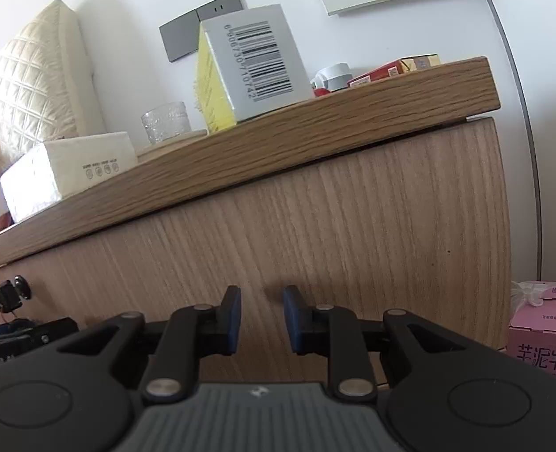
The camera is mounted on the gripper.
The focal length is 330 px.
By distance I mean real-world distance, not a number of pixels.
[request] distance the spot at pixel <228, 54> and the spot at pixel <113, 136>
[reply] 24.2cm.
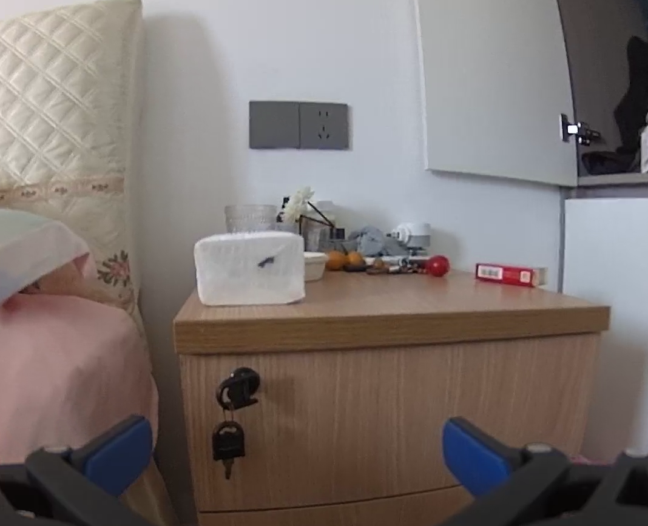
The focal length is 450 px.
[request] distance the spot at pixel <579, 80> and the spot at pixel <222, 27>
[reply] 74.2cm.
